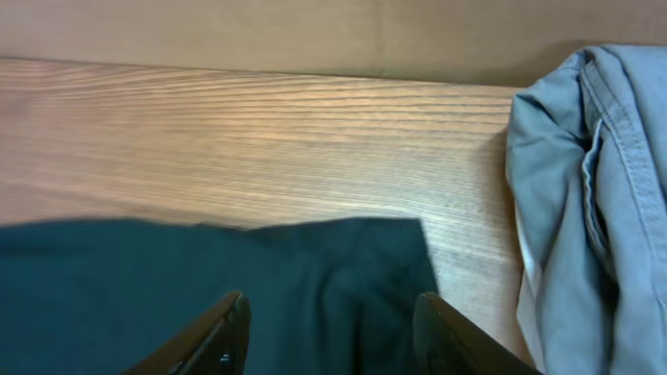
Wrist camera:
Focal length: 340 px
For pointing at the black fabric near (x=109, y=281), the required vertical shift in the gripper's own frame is down.
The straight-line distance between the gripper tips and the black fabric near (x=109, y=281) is 12.5 inches.
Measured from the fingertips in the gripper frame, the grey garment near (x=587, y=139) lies 5.8 inches right, 0.6 inches up and 4.6 inches forward.
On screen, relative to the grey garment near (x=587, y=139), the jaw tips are lower.
